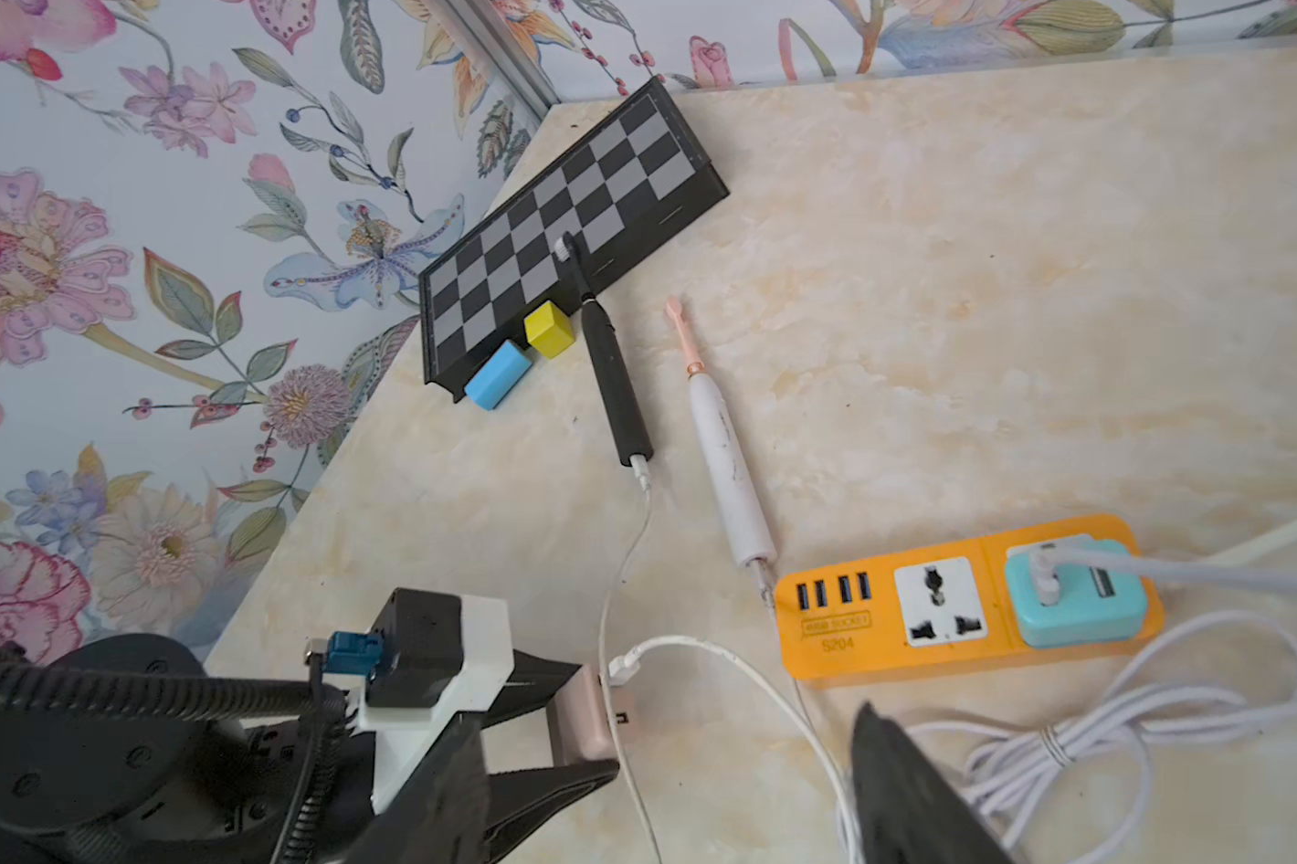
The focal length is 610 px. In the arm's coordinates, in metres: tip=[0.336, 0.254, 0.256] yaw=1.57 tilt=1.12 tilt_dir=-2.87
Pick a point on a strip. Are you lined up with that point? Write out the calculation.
Strip: pixel (954, 599)
Going straight down, the gripper lands at: (940, 821)
Error right in the image ≈ 0.029 m
Error up in the image ≈ 0.078 m
Image right, in the arm's axes = (cos(yaw), sin(yaw)) = (cos(1.57), sin(1.57)) = (0.001, 1.000)
Image up, in the arm's axes = (-sin(yaw), cos(yaw)) = (-1.000, 0.001)
Move = error right × image right + error up × image up = 0.029 × (0.001, 1.000) + 0.078 × (-1.000, 0.001) = (-0.078, 0.029) m
New position = tip + move = (0.336, 0.254) + (-0.078, 0.029) = (0.258, 0.283) m
Length of the move = √((-0.078)² + 0.029²) = 0.083 m
Lined up (within 0.02 m)? 0.083 ≥ 0.02, so no
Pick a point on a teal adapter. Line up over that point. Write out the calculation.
Teal adapter: pixel (1069, 590)
Going straight down, the gripper lands at: (940, 821)
Error right in the image ≈ 0.071 m
Error up in the image ≈ 0.065 m
Image right, in the arm's axes = (cos(yaw), sin(yaw)) = (cos(1.57), sin(1.57)) = (0.001, 1.000)
Image up, in the arm's axes = (-sin(yaw), cos(yaw)) = (-1.000, 0.001)
Move = error right × image right + error up × image up = 0.071 × (0.001, 1.000) + 0.065 × (-1.000, 0.001) = (-0.065, 0.071) m
New position = tip + move = (0.336, 0.254) + (-0.065, 0.071) = (0.271, 0.325) m
Length of the move = √((-0.065)² + 0.071²) = 0.096 m
Lined up before the move (within 0.02 m)? 0.096 ≥ 0.02, so no
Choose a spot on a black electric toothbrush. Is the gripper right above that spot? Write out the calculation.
Black electric toothbrush: pixel (618, 393)
Going straight down, the gripper lands at: (940, 821)
Error right in the image ≈ -0.164 m
Error up in the image ≈ 0.251 m
Image right, in the arm's axes = (cos(yaw), sin(yaw)) = (cos(1.57), sin(1.57)) = (0.001, 1.000)
Image up, in the arm's axes = (-sin(yaw), cos(yaw)) = (-1.000, 0.001)
Move = error right × image right + error up × image up = -0.164 × (0.001, 1.000) + 0.251 × (-1.000, 0.001) = (-0.251, -0.164) m
New position = tip + move = (0.336, 0.254) + (-0.251, -0.164) = (0.085, 0.090) m
Length of the move = √((-0.251)² + (-0.164)²) = 0.300 m
Lined up (within 0.02 m)? 0.300 ≥ 0.02, so no
